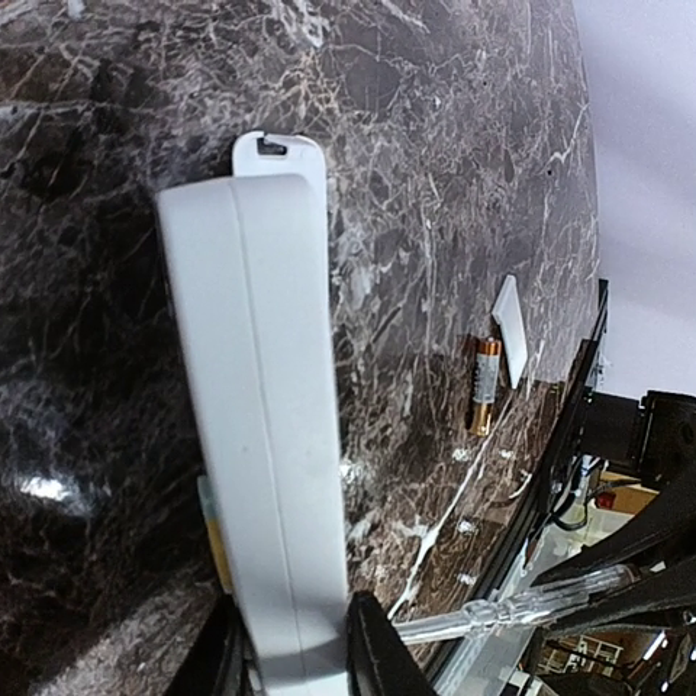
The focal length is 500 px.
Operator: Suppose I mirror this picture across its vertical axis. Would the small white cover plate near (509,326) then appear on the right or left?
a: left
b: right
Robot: a
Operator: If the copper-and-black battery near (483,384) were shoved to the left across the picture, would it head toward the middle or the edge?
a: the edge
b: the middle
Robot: b
